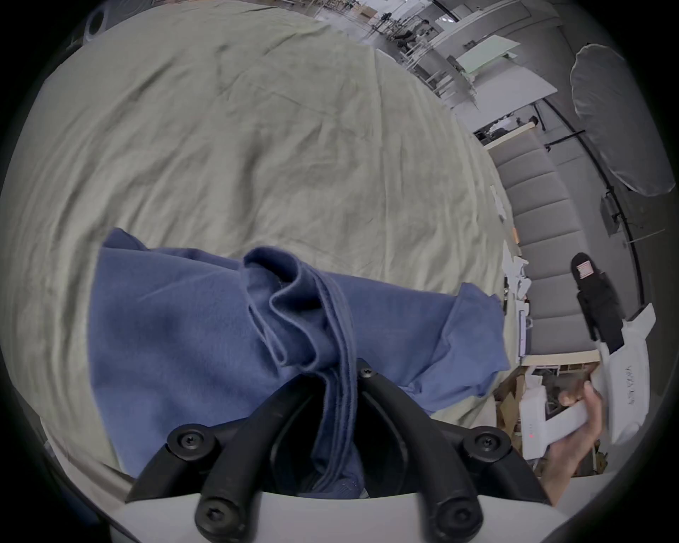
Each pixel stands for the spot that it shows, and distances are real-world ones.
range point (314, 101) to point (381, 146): 4.1 inches.
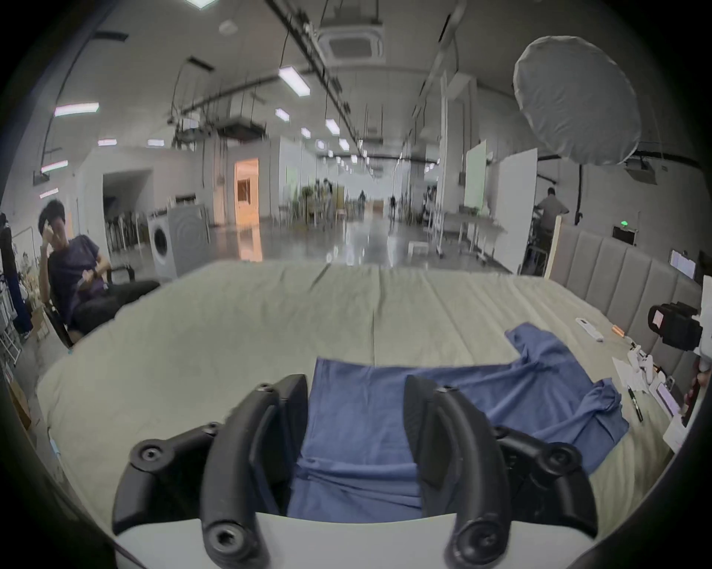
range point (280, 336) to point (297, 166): 311.1 inches.
